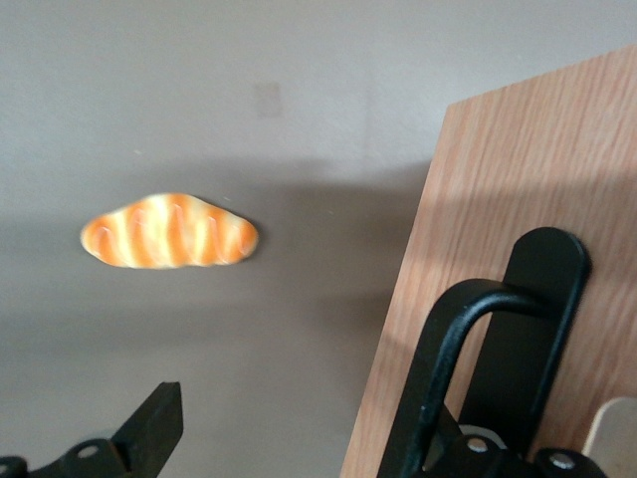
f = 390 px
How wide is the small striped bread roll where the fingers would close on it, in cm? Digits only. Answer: 6.1
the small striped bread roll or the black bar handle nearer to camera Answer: black bar handle
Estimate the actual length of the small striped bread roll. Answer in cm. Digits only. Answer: 13.6
